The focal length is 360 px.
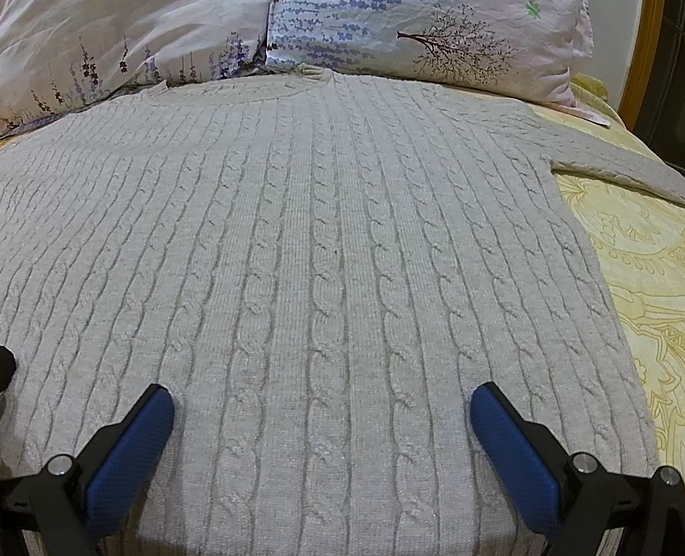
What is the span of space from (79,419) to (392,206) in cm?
16.4

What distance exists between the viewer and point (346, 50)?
336mm

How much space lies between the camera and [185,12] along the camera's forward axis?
304 mm

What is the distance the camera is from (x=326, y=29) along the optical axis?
32.1cm

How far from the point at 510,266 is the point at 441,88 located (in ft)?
0.857

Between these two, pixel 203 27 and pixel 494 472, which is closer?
pixel 494 472

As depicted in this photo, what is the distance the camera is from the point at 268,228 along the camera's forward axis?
0.522ft

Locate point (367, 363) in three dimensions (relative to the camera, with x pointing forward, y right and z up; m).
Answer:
(0.113, 0.008, -0.028)

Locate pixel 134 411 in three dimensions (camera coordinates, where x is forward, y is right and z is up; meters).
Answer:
(0.081, -0.057, -0.037)

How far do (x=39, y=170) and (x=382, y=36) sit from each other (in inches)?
14.28

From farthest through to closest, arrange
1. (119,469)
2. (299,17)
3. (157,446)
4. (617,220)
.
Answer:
(299,17), (617,220), (157,446), (119,469)

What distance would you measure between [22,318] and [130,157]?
14.5 centimetres

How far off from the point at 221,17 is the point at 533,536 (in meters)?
0.491

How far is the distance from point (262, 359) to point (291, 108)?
0.776ft

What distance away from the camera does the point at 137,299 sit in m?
0.129

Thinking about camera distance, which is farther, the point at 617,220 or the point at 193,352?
the point at 617,220

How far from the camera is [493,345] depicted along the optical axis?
11.6 cm

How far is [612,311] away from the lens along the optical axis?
0.125m

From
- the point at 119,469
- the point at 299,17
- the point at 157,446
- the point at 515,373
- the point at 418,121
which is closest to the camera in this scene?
the point at 119,469

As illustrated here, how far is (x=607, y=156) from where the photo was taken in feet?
0.881

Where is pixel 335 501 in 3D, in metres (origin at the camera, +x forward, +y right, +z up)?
(0.083, -0.001, -0.060)

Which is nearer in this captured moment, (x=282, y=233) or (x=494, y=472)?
(x=494, y=472)

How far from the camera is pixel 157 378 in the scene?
0.106m
